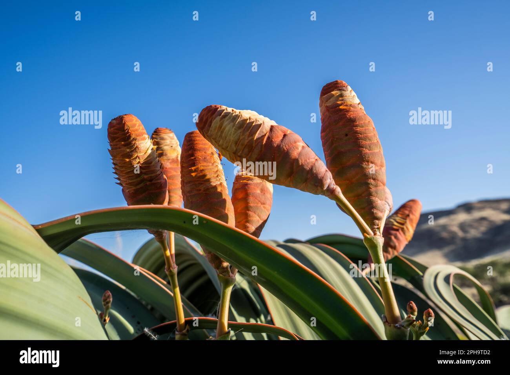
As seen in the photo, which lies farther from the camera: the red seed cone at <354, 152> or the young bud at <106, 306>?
The young bud
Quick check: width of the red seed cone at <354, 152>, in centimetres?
Approx. 2.4 cm
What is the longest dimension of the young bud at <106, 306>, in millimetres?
Approx. 18 mm
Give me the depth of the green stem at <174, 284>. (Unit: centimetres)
Approx. 24.6 cm
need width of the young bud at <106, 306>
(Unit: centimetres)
Approx. 0.4 cm
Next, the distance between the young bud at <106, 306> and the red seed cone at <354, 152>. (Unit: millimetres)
Approx. 159 mm
